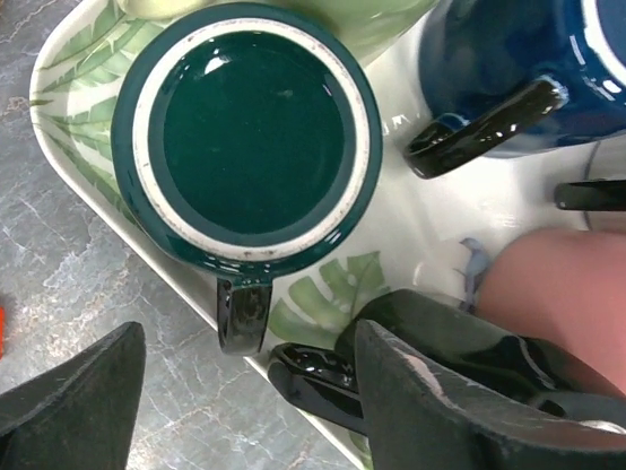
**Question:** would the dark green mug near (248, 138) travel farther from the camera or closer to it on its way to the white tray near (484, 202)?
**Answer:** Farther.

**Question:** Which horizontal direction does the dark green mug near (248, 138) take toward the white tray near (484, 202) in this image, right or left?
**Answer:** Right.

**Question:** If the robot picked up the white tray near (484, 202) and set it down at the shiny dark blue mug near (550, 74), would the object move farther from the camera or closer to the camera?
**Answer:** Closer.

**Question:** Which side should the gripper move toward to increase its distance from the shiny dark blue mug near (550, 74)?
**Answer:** Left.

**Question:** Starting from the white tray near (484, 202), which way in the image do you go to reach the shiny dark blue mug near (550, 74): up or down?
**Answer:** Up.

